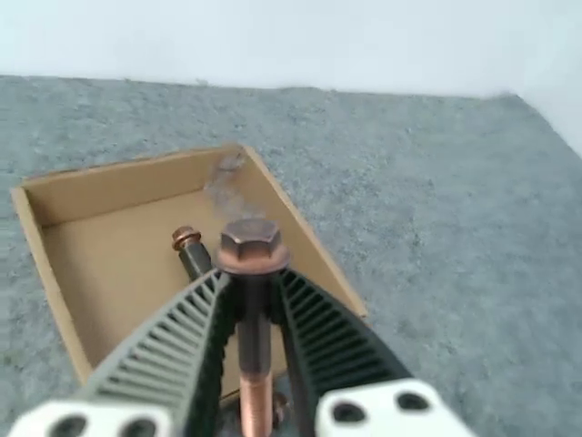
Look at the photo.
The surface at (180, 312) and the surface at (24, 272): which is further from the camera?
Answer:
surface at (24, 272)
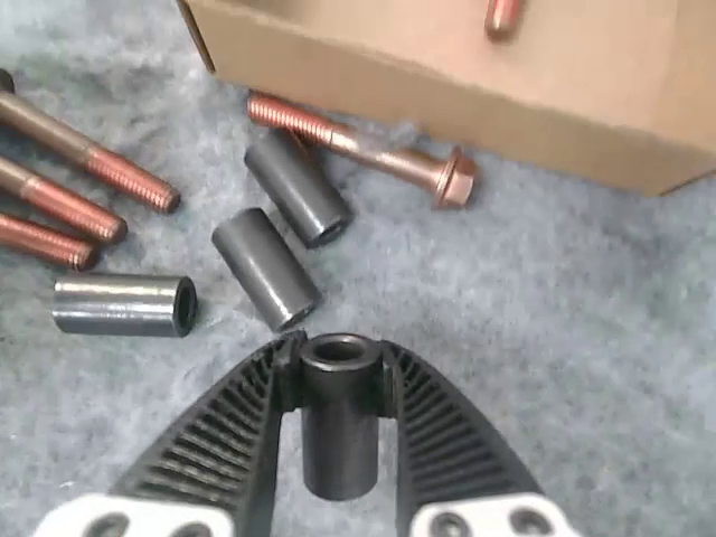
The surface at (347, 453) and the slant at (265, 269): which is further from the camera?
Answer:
slant at (265, 269)
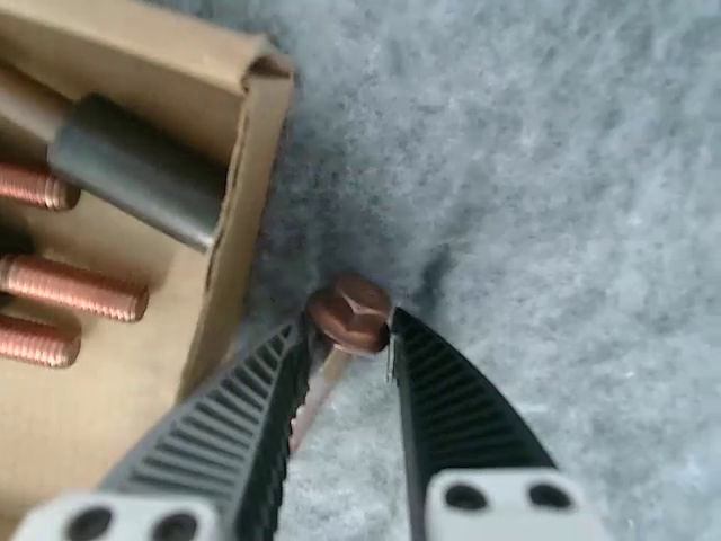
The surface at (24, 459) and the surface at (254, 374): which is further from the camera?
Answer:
surface at (24, 459)
